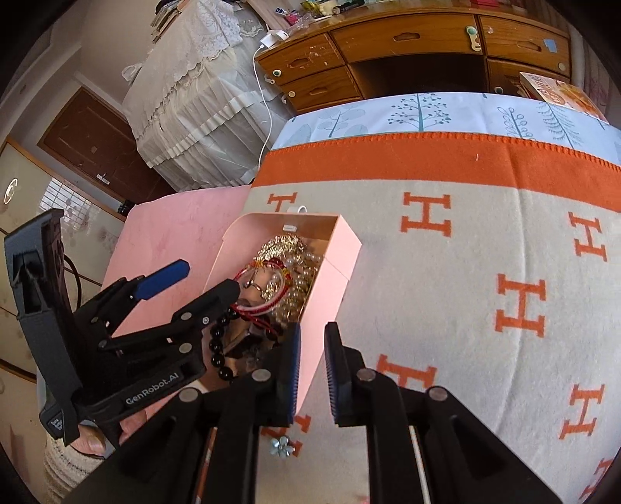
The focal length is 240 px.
How much farther the blanket @ (466, 310) is than the spot at pixel (400, 458) from the camera: 10.4 centimeters.
The depth of the spot at pixel (204, 221) is 63.6 centimeters.
The spot at pixel (402, 209) has a depth from the camera of 20.3 centimeters.
The real-world distance between the blanket @ (466, 310) and the spot at pixel (432, 233) is approximately 7.1 centimeters.
The camera sees the spot at pixel (513, 235) at a depth of 14.1 centimeters.
